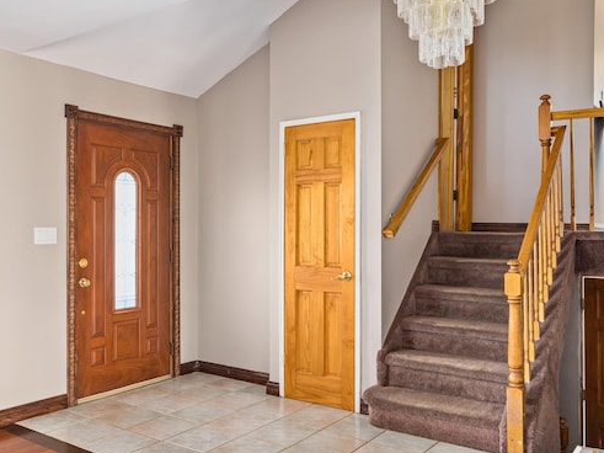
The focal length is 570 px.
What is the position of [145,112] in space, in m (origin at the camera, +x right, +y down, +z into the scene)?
(-1.37, -1.00, 5.08)

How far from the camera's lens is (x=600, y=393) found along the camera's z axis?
485cm

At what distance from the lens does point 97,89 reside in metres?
4.70

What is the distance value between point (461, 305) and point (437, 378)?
693mm

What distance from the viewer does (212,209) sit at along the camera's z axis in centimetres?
550

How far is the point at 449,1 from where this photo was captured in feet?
9.56

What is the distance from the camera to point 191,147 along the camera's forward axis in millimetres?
5536

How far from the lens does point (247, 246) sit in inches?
207

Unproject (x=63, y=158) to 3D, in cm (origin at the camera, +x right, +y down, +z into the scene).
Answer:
(-183, -52, 444)

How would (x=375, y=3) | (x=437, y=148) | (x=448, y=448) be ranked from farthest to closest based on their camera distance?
(x=437, y=148) → (x=375, y=3) → (x=448, y=448)

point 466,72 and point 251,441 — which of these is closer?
point 251,441

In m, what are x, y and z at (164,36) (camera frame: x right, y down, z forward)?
(-1.09, -1.50, 4.56)

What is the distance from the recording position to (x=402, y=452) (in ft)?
11.5

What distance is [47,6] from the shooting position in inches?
135

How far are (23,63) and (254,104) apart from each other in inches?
74.2

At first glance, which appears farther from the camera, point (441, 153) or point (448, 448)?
point (441, 153)

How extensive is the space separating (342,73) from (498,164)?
1854 millimetres

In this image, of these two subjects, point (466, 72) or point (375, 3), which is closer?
point (375, 3)

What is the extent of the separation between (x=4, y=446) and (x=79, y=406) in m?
0.81

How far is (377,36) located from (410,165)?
1.05m

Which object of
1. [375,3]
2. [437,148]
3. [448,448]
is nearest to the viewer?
[448,448]

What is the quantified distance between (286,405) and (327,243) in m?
1.31

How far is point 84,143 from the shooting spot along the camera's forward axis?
458 centimetres
